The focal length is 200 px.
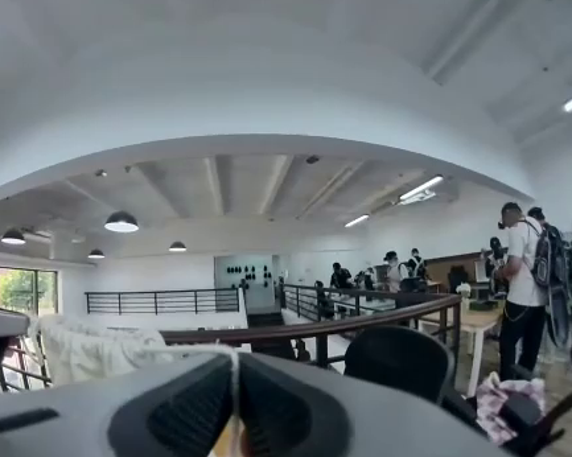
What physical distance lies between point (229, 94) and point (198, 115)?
11.18 inches

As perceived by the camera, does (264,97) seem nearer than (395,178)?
Yes

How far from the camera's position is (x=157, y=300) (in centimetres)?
525.6

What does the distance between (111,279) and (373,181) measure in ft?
26.984

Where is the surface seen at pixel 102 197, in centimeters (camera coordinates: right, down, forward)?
(-428.5, -90.6, 350.0)

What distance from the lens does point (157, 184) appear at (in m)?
3.914

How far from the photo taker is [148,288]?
16.717ft

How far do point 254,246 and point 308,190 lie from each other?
2386 mm

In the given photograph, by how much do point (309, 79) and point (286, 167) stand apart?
258.6 centimetres

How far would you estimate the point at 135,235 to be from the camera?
5173mm

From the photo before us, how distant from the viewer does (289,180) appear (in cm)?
480.0

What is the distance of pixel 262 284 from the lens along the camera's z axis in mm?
6425

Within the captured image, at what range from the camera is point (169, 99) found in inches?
44.09

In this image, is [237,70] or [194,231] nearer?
[237,70]

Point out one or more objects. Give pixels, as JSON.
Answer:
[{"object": "bag", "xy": [93, 349]}]

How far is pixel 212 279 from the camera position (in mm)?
5838

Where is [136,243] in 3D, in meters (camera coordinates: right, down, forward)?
(-4.667, 0.378, 5.135)

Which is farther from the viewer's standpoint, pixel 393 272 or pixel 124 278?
pixel 124 278
